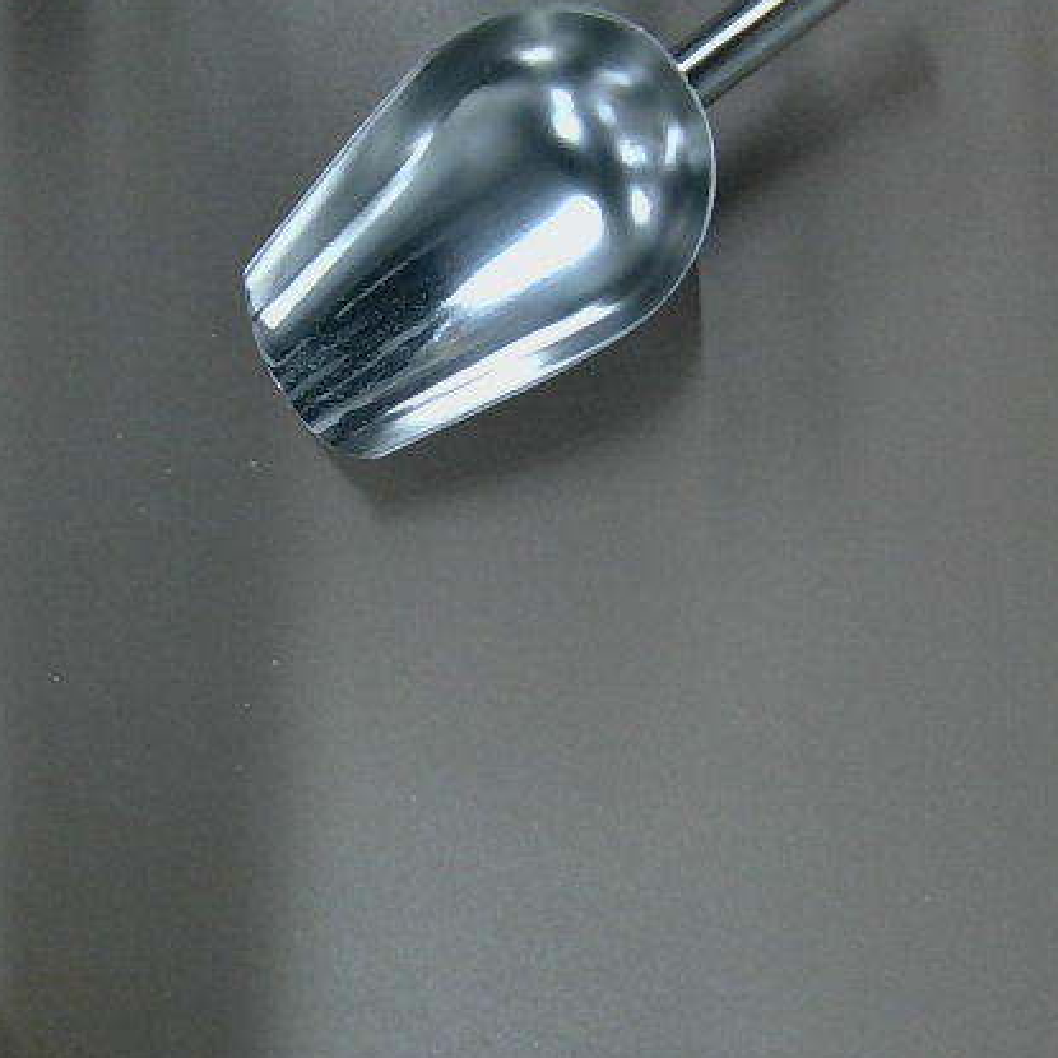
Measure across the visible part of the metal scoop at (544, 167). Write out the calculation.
Physical span: about 9.6 cm
Opposite edges: (442, 49), (664, 305)
Apparent span = sqrt((664 - 442)^2 + (305 - 49)^2) = 339 px
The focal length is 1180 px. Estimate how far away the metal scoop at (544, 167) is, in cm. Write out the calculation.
Depth = focal length * physical span / apparent span = 1180 * 9.6 / 339 = 33.4 cm
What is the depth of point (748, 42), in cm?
32.4
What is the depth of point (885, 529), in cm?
36.8
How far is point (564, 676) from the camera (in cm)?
37.2
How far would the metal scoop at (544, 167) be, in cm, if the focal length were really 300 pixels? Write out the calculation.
Depth = focal length * physical span / apparent span = 300 * 9.6 / 339 = 8.5 cm
